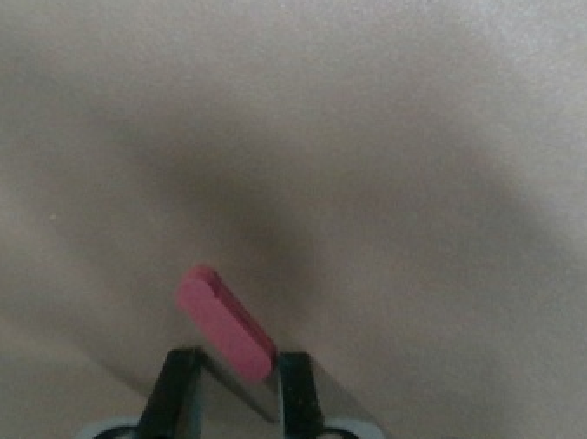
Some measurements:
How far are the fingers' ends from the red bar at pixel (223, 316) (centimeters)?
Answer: Close to 2.7 cm.
